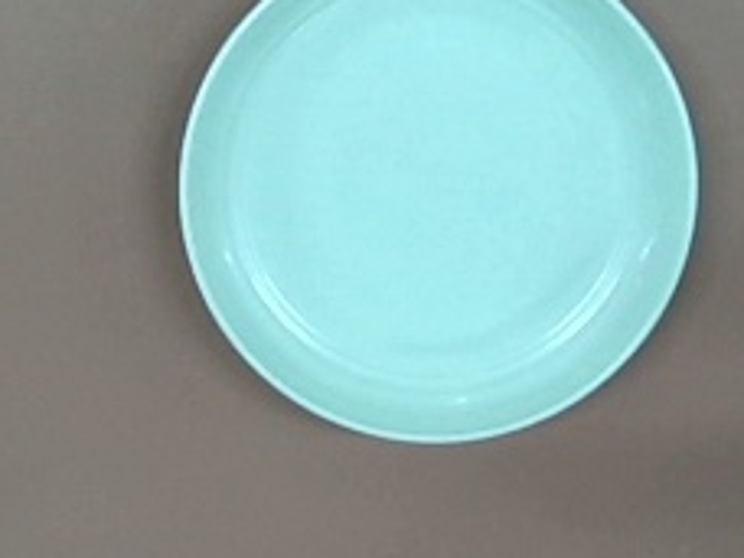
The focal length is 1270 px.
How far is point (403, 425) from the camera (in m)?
0.51
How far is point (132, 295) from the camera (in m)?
0.52
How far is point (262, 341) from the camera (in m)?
0.51
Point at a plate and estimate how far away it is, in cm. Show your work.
Pixel: (438, 151)
Edge pixels: (256, 367), (621, 3)
Size in the image = √((621 − 256)² + (367 − 3)²) = 515 px
Real size ≈ 19.8 cm
Depth = focal length × real size ÷ size in the image = 1270 × 19.8 ÷ 515 = 48.8 cm
